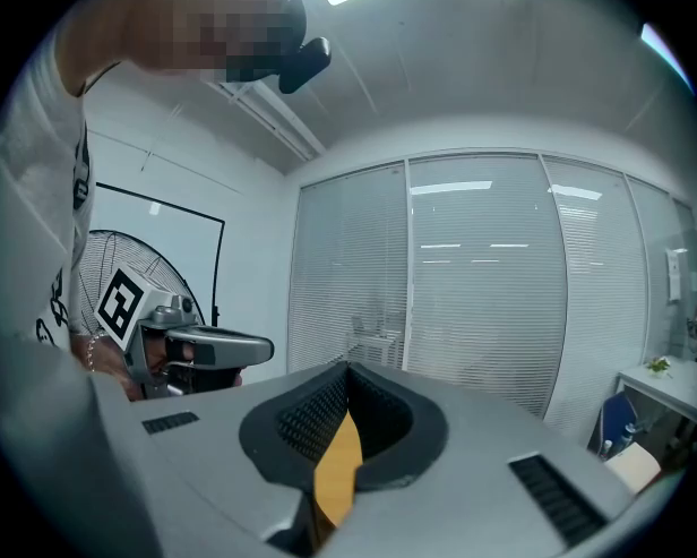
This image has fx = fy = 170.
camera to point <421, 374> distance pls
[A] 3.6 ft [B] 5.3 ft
[A] 3.6 ft

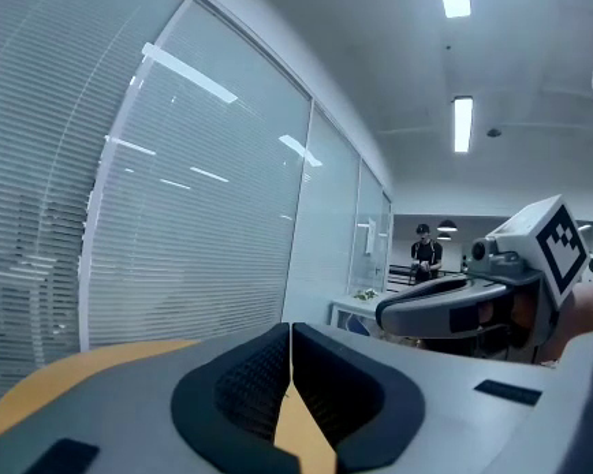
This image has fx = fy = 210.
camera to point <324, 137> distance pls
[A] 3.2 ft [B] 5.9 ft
[B] 5.9 ft

